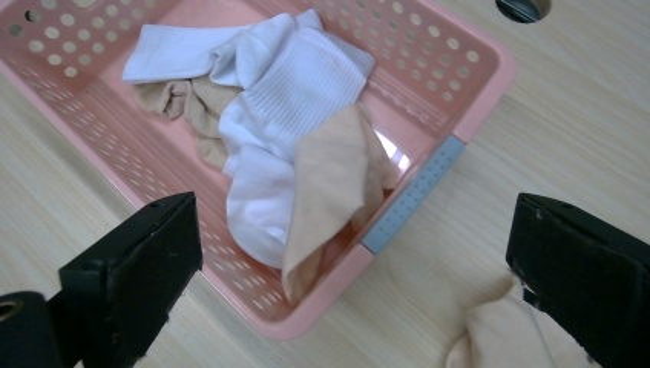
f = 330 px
depth of the point at (420, 284): 24.2 cm.
distance the point at (170, 166) to the point at (178, 97): 5.8 cm.
camera depth of the point at (430, 94): 26.7 cm.
3D dist the point at (558, 267) to the point at (147, 235): 8.9 cm.
the point at (178, 97) behind the point at (558, 267) (depth): 20.2 cm.
the point at (328, 215) to the point at (430, 94) dist: 14.8 cm.
closer to viewer the point at (328, 215) vs the point at (170, 166): The point at (328, 215).
